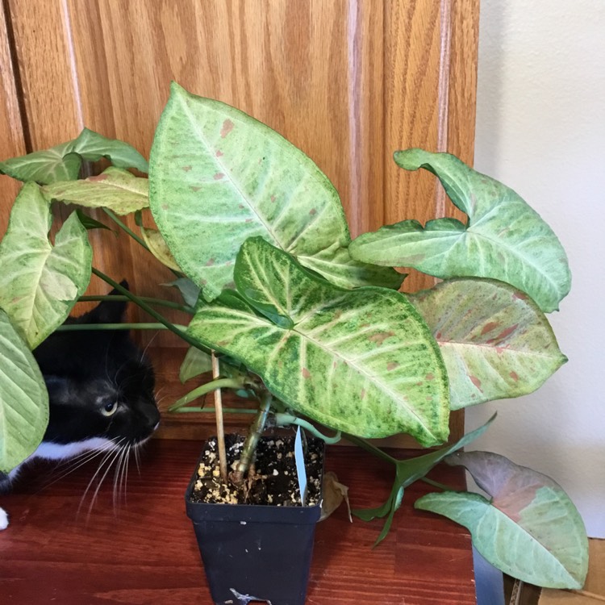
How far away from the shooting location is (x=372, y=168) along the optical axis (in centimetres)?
78

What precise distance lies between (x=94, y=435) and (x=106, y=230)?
29 centimetres

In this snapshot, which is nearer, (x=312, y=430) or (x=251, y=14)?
(x=312, y=430)

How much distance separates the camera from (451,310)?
51 centimetres

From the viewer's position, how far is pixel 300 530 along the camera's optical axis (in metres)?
0.57

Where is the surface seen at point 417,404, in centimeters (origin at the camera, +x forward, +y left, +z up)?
(38, -7, -7)

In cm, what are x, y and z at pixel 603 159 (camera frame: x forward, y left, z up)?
(78, -40, 19)

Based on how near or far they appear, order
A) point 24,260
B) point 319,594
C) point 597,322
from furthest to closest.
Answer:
point 597,322, point 319,594, point 24,260

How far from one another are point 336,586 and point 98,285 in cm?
54

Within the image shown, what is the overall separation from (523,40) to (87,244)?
60 cm

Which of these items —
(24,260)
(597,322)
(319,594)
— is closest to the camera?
(24,260)

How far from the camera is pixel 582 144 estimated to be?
2.55 feet

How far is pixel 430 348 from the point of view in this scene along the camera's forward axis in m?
0.40

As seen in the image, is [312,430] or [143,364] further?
[143,364]

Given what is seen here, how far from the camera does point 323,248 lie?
1.63 feet

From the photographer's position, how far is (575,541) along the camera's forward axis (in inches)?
26.0

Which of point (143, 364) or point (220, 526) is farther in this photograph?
point (143, 364)

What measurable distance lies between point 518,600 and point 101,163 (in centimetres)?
89

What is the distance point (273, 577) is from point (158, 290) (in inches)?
17.4

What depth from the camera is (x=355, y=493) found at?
80 cm

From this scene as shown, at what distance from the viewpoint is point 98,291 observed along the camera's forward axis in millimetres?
887

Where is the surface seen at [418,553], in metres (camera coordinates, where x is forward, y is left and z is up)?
(0.69, -0.14, -0.30)

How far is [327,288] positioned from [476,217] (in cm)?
18
